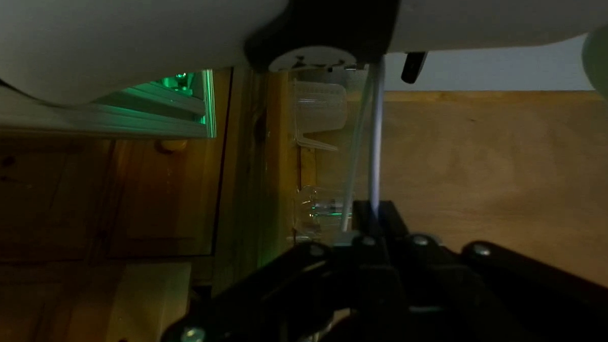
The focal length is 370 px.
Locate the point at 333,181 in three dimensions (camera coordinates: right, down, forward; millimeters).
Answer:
(72, 26, 897)

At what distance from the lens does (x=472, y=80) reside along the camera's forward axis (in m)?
1.150

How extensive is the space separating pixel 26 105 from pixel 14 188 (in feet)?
1.980

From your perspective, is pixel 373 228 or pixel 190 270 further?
pixel 190 270

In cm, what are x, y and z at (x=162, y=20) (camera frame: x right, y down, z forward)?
(-4.7, -5.0, 12.5)

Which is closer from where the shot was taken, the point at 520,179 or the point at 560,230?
the point at 560,230

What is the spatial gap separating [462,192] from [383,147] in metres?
0.234

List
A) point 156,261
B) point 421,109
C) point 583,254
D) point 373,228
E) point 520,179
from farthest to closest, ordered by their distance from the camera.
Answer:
point 421,109
point 520,179
point 583,254
point 156,261
point 373,228

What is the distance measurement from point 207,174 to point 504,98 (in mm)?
943

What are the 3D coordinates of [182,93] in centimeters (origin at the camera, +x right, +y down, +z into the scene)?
(-10.2, -6.5, 31.4)

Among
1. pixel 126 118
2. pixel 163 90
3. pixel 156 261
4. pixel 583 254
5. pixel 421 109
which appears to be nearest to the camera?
pixel 126 118

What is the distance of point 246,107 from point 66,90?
19.66 inches

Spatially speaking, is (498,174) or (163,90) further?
(498,174)

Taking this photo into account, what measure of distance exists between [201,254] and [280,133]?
21.6cm

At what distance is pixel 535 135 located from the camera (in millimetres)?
1052

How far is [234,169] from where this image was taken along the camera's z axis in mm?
609

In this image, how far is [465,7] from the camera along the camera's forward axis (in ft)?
0.423

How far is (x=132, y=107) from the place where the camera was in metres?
0.227

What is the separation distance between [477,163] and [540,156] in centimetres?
18.1

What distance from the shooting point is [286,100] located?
2.046 feet

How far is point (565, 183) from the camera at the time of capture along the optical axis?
979mm

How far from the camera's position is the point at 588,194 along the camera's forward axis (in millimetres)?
963

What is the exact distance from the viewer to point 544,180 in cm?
98.3
